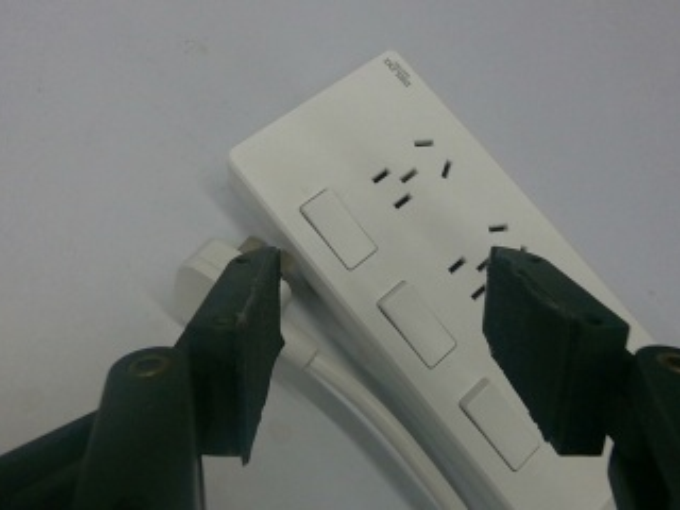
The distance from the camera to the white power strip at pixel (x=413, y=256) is 16.8 cm.
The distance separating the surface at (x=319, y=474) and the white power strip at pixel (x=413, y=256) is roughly 8.7 cm.
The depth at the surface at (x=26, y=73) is 19.3 cm.
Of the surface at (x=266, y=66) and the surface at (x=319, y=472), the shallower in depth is the surface at (x=319, y=472).
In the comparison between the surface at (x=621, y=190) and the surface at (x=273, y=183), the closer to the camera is the surface at (x=273, y=183).
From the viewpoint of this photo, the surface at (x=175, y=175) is 19.1 cm away.
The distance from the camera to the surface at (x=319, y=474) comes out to 16.9 cm.
